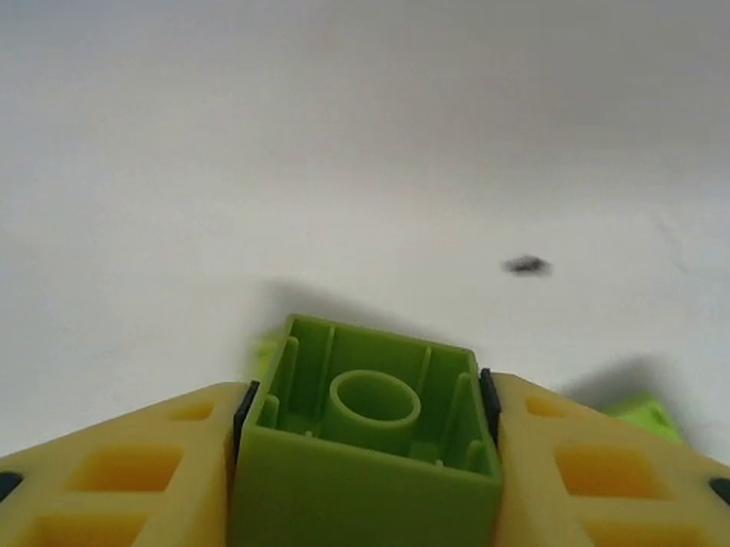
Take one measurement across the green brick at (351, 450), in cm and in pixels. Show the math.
Actual size ≈ 3.0 cm
Edge pixels: (242, 432), (499, 475)
Size in the image = √((499 - 242)² + (475 - 432)²) = 261 px
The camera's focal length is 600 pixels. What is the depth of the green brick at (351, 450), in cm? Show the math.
Distance from the camera = focal length × actual size / size in the image = 600 × 3.0 / 261 = 6.9 cm
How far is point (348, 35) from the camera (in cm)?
19.1
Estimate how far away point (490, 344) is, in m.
0.18
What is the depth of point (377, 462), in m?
0.07
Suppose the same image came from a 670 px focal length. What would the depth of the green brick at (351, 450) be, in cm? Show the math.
Distance from the camera = focal length × actual size / size in the image = 670 × 3.0 / 261 = 7.7 cm
